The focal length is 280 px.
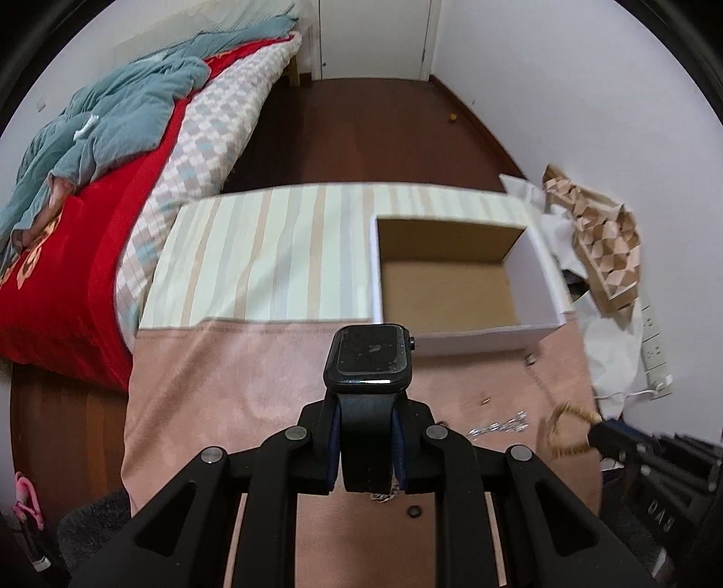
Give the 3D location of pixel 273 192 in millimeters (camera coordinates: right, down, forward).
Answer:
(-132, -168, 368)

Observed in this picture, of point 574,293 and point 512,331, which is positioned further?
point 574,293

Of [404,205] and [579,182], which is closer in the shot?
[404,205]

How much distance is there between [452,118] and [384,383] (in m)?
1.762

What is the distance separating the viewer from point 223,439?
22.4 centimetres

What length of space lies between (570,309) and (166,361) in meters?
0.511

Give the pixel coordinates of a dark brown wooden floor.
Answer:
[361,131]

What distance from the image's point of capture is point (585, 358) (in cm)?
27.2

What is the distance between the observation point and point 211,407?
0.773 ft

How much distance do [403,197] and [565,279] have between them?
2.040 ft

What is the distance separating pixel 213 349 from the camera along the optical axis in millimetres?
256

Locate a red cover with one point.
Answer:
[76, 253]

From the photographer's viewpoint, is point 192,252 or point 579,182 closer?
point 192,252

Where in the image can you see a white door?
(374,35)

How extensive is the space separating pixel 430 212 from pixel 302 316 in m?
0.221

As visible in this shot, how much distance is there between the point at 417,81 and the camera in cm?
167.5

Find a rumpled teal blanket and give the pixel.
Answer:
[113,131]

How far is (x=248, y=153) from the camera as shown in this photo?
1.121 m

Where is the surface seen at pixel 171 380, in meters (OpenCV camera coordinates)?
(-0.202, 0.077, 0.234)

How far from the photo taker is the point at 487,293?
0.303m

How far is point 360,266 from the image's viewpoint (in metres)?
0.314
